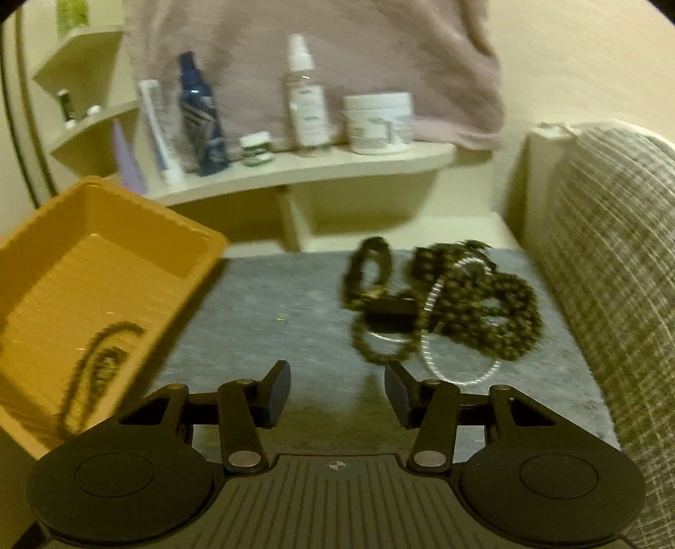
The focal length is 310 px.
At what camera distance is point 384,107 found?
0.243 metres

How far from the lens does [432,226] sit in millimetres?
361

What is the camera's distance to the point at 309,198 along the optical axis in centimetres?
37.1

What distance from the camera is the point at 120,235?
0.306 m

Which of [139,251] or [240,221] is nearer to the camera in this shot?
[139,251]

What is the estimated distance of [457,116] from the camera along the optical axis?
0.283m

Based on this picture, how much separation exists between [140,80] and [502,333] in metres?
0.485

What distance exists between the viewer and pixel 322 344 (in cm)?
23.1

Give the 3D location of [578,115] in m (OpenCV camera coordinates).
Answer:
(0.323, -0.236, 0.273)

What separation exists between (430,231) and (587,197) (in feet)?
0.631

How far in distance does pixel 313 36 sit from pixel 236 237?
0.896 ft

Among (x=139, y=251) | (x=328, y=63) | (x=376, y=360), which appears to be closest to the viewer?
(x=376, y=360)

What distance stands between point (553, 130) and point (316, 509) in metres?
0.410

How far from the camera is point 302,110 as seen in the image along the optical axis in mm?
269

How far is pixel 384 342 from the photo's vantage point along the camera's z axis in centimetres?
22.3

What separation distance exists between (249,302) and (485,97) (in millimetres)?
321

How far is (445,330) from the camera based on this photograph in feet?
0.700

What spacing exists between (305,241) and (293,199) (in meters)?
0.051

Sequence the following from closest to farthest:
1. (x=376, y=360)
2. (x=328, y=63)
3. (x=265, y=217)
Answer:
(x=376, y=360)
(x=328, y=63)
(x=265, y=217)

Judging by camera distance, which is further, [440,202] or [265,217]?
[265,217]

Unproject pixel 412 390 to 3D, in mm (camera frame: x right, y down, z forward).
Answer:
(24, 30, 92)

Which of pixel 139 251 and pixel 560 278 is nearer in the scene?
pixel 560 278

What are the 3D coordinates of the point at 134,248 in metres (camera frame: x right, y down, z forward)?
(-0.234, -0.053, 0.313)
